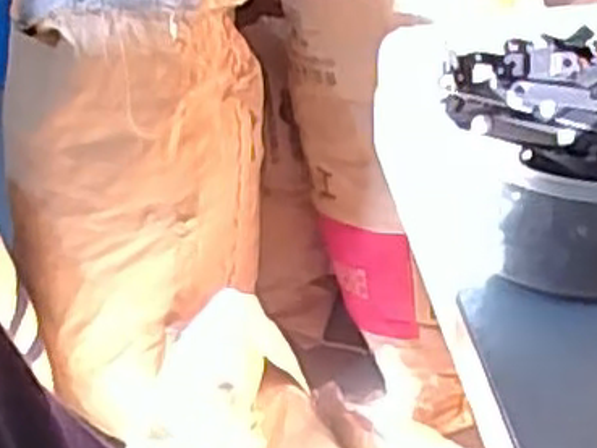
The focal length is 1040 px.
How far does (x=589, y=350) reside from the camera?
454 mm

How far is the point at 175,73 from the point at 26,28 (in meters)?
0.219

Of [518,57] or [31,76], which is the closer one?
[518,57]

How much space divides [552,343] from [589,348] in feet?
0.052

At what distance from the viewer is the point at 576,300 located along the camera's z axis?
47.6 cm

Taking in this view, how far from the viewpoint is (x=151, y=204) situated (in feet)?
4.016

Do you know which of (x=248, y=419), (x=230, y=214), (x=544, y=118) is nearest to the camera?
(x=544, y=118)

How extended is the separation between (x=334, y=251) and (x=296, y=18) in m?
0.340

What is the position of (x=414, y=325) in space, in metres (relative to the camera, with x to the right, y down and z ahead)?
(0.161, 0.142, 1.456)

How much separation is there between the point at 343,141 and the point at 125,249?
0.357 m

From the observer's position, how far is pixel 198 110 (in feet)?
3.958

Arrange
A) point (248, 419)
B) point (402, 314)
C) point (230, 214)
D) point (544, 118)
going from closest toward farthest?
point (544, 118) < point (248, 419) < point (230, 214) < point (402, 314)

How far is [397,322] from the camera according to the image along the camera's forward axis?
4.813 feet

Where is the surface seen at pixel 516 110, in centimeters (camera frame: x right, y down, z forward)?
(10.0, -5.2, 48.2)

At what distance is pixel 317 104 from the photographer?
56.25 inches

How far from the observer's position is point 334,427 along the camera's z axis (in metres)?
1.188

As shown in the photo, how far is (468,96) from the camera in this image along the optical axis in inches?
19.71

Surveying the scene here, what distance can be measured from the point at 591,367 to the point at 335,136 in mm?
998

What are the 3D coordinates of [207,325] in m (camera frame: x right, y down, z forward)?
(-0.106, 0.119, 1.213)

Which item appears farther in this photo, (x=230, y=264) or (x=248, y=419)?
(x=230, y=264)

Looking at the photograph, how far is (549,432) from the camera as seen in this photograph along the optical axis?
1.380ft

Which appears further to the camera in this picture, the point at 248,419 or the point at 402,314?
the point at 402,314

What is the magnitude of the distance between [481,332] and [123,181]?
30.73 inches
